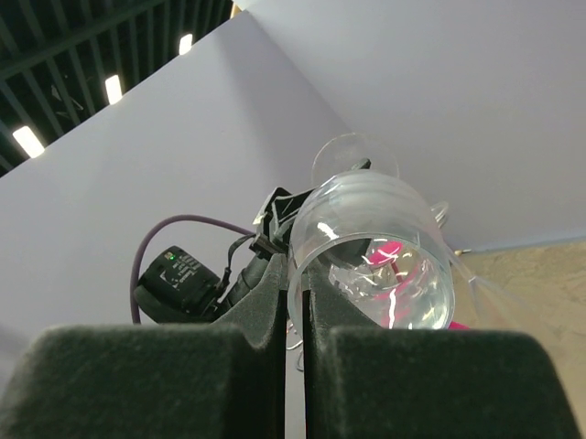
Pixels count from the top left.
Tell me how far into the scene the point at (515, 422) sits, measured from the camera. (Unit: inches) Number only.
Answer: 1.2
What is the Euclidean distance between the point at (515, 422) and the point at (54, 206)? (Unit: inches) Number only.
Answer: 37.1
What depth would a depth sensor at the camera report for the point at (54, 206)? (Unit: inches) Number only.
Answer: 30.9
Along the viewing direction, how far away is the point at (529, 147)? (Unit: inches) Number only.
Answer: 27.5
depth of the point at (103, 58)
(Unit: inches) Number only.
Answer: 99.1
Quick check: how far is the point at (285, 123) from the point at (198, 79)? (Unit: inches) Number only.
Answer: 9.7
